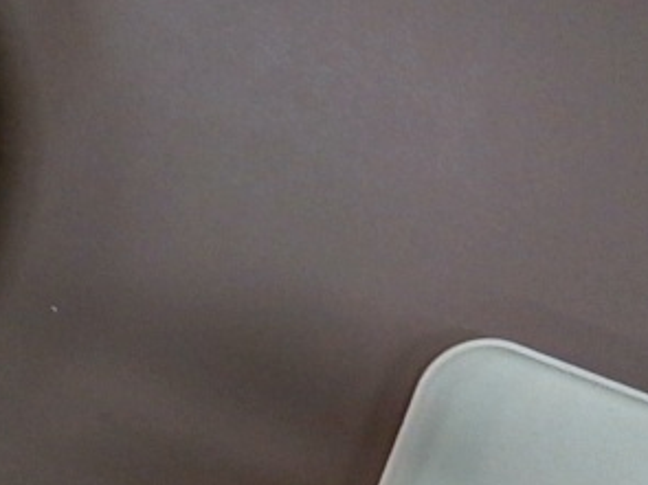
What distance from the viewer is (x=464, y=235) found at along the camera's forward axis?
0.396 metres

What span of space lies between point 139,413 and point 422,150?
18.2 cm

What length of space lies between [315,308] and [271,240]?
0.038 metres

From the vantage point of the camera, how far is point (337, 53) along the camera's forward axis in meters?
0.393

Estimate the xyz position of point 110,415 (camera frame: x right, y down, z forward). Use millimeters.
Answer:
(-103, 83, 403)

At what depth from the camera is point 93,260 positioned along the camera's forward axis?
15.73 inches

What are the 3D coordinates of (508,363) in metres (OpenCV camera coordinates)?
(0.083, 0.055, 0.394)

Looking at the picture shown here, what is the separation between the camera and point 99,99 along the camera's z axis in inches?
15.60

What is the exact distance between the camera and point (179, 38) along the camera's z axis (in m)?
0.394

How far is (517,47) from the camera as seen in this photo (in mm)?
392

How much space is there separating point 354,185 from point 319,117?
35 mm

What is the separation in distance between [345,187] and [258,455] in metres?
0.133

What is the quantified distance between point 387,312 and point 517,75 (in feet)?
0.403

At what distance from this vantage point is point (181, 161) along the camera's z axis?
397 millimetres

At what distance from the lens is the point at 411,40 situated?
0.392 meters

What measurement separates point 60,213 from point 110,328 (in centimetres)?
6.0

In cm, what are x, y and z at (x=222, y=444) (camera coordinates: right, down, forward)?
(-4.8, 9.6, 40.2)

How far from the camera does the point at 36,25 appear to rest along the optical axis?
0.395 m
